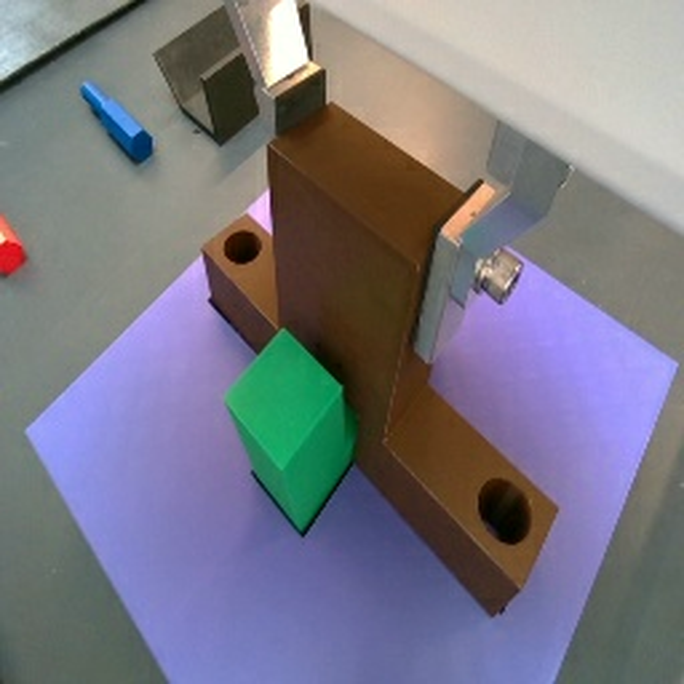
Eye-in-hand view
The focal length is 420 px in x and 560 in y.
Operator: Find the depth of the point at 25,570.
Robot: Roughly 23.1 centimetres.
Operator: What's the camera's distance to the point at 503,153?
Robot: Depth: 9.5 centimetres.
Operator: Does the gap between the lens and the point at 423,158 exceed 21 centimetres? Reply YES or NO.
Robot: YES
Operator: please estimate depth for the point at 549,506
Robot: Maybe 16.0 centimetres.
